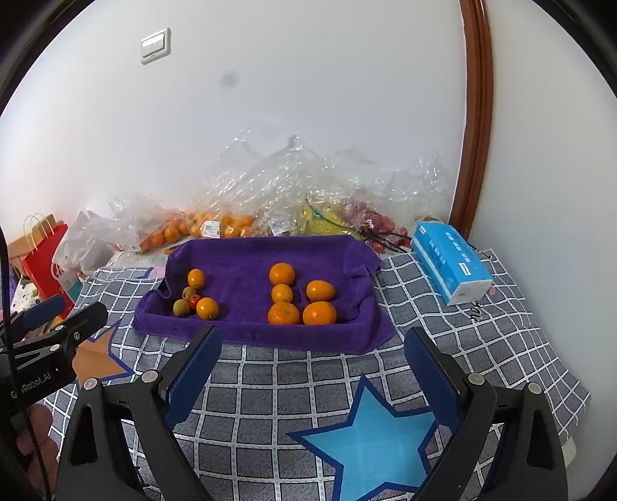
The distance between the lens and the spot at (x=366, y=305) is 0.31 m.
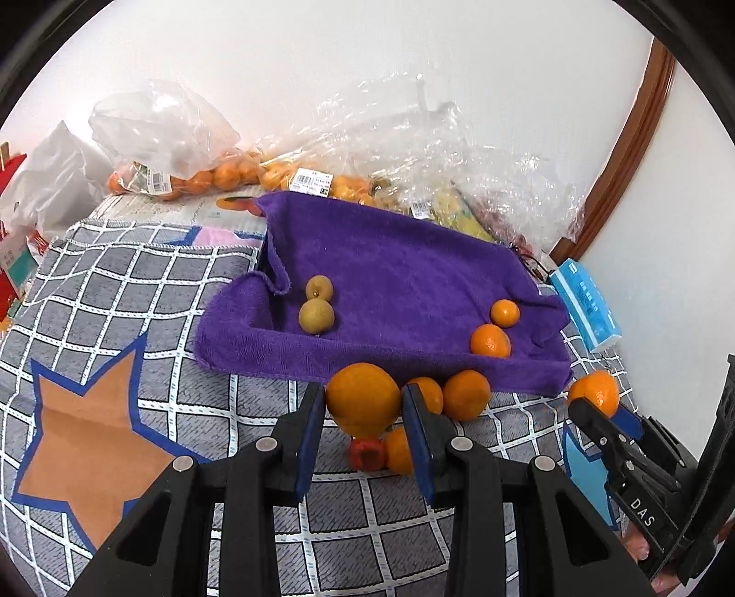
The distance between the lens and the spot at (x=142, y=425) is 0.13 m.
